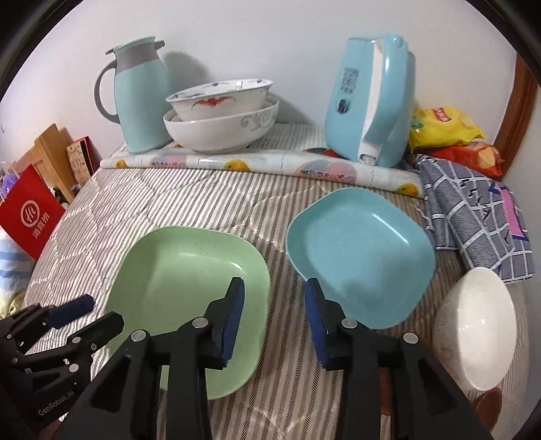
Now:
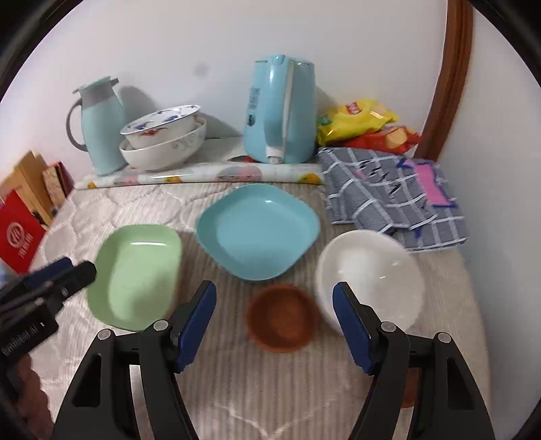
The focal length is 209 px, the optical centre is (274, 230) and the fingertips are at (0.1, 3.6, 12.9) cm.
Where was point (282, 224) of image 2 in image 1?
[389, 246]
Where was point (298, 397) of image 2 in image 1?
out of view
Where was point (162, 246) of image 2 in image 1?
[229, 264]
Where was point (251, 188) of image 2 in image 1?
[351, 193]
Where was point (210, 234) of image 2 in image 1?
[300, 250]
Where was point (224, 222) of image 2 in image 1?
[317, 235]
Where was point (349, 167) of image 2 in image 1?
[455, 185]
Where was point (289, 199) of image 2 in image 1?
[398, 215]
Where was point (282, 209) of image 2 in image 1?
[387, 226]
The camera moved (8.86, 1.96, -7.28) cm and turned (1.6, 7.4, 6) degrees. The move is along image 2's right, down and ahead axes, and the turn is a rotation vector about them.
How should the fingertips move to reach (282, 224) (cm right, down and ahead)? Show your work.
In image 1: (389, 246)
Lens distortion: too large to triangulate
Estimated depth ≈ 29.3 cm
Right of the camera = (x − centre x) × depth ÷ focal length = (282 − 274) × 29.3 ÷ 209 = 1.1 cm
Down from the camera = (y − centre y) × depth ÷ focal length = (224 − 230) × 29.3 ÷ 209 = -0.8 cm
Offset = (right, down, depth) − fingertips = (1.1, -0.8, 29.3) − (0.1, 3.6, 12.9) = (1.0, -4.4, 16.4) cm
Between the fingers? no
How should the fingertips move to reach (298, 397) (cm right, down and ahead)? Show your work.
In image 1: out of view, so can't triangulate
Estimated depth ≈ 16.2 cm
Right of the camera ≈ 2.4 cm
Down from the camera ≈ 17.0 cm
Offset = (right, down, depth) − fingertips = (2.4, 17.0, 16.2) − (0.1, 3.6, 12.9) = (2.3, 13.4, 3.3) cm
Between the fingers? no
